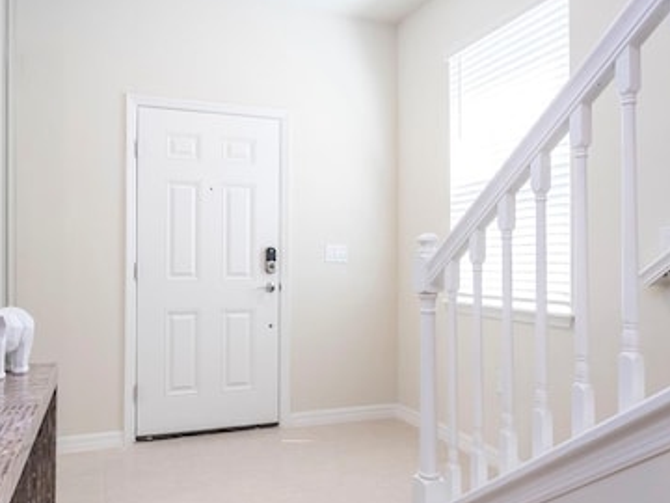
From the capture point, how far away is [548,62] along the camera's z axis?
2719mm

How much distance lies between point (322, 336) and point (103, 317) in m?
1.38

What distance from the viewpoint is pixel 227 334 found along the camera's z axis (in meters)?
3.37

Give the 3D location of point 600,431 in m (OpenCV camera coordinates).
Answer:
(0.49, 0.34, 1.08)

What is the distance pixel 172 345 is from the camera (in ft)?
10.6

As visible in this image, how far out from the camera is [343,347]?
3682 millimetres

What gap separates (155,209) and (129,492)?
5.05 ft

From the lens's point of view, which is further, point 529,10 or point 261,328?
point 261,328

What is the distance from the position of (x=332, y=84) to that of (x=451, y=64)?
776 millimetres

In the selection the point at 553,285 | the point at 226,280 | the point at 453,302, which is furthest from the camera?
the point at 226,280

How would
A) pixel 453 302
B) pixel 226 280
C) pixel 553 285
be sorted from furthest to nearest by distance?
pixel 226 280 > pixel 553 285 > pixel 453 302

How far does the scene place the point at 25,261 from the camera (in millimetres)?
2844

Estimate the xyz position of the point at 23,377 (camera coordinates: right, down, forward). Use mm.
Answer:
(-914, 368, 1532)

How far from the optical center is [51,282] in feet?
9.53

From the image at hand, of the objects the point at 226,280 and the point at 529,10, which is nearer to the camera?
the point at 529,10

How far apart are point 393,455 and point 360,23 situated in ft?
8.96

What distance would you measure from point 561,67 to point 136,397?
9.22 feet

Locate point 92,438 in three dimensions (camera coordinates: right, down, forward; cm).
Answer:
(-138, 106, 300)

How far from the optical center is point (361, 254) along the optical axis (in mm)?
3728

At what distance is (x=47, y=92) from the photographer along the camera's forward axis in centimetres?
291

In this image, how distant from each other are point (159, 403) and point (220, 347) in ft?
1.59

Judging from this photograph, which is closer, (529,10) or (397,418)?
(529,10)

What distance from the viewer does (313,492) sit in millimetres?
2520
